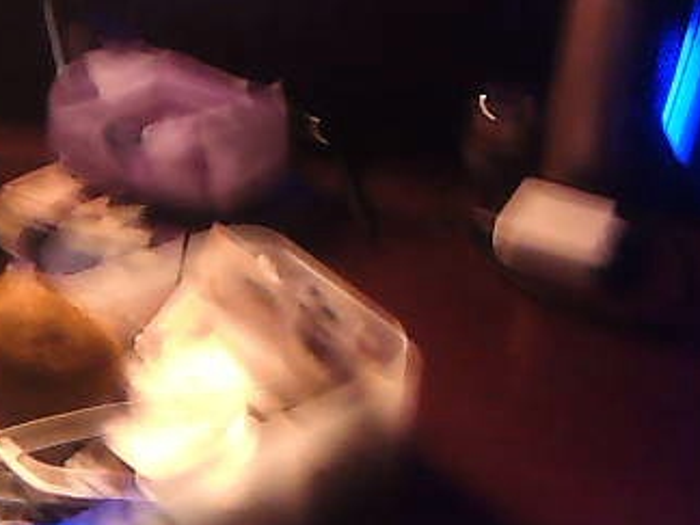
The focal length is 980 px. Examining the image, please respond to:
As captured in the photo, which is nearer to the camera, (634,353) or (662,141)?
(634,353)

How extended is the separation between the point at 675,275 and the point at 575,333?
117mm

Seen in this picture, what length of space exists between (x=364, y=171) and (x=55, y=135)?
23.3 centimetres

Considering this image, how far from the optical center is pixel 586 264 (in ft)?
2.217

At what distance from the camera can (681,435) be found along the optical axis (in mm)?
557

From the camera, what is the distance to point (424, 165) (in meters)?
0.823

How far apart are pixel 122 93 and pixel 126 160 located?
45mm

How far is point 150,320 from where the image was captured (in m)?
0.524

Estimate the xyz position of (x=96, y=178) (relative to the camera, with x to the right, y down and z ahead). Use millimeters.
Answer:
(-172, -57, 708)

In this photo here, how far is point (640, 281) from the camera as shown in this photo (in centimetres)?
69.2

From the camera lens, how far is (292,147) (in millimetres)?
743

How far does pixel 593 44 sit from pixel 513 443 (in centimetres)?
33.0

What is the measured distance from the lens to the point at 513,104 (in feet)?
2.561

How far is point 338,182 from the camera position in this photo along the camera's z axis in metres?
0.787

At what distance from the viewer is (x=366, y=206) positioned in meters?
0.754

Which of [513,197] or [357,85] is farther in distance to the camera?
[357,85]

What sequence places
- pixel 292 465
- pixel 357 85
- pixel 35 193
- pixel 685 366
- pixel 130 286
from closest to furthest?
pixel 292 465
pixel 130 286
pixel 685 366
pixel 35 193
pixel 357 85

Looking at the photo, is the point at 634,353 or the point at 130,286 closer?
the point at 130,286

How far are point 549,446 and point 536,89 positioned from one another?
34.7 cm

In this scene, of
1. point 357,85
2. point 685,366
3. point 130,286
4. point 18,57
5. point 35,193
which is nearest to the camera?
point 130,286

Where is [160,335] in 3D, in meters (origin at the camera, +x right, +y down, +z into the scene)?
(-0.093, 0.037, 0.502)

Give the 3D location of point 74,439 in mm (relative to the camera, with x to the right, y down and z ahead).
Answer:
(-114, 74, 422)

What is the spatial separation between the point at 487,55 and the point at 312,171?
32.3cm
